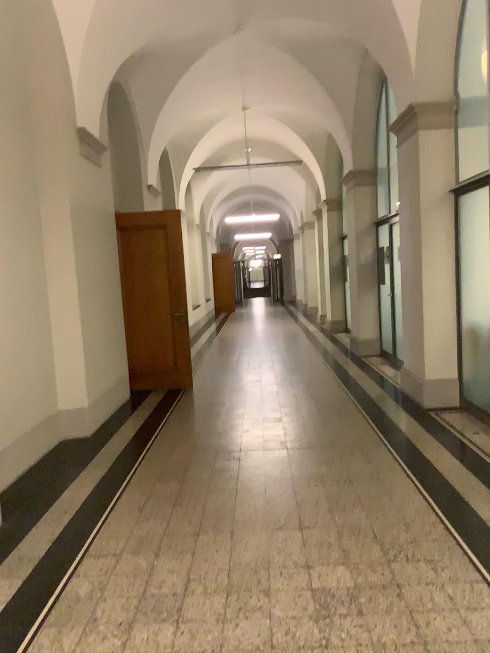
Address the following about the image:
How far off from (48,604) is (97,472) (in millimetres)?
1706

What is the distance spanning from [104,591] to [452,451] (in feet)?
9.09

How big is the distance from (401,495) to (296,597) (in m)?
1.31

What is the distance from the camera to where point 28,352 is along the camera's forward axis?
459 cm

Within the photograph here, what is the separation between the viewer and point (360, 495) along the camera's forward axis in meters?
3.56

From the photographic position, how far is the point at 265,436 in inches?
191

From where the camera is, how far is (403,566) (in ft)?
8.89

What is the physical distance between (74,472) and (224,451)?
1202mm

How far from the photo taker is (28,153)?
479 cm

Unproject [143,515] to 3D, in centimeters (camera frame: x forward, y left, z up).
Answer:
(343, 65, -120)

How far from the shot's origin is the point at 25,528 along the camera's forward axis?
3346mm

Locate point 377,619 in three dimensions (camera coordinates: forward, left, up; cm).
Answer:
(231, -56, -125)

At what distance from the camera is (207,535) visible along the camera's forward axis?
3127 mm

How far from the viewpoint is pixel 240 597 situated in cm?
252

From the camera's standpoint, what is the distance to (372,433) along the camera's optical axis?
4812 mm

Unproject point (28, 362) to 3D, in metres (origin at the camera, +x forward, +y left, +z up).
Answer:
(4.57, 1.83, -0.32)
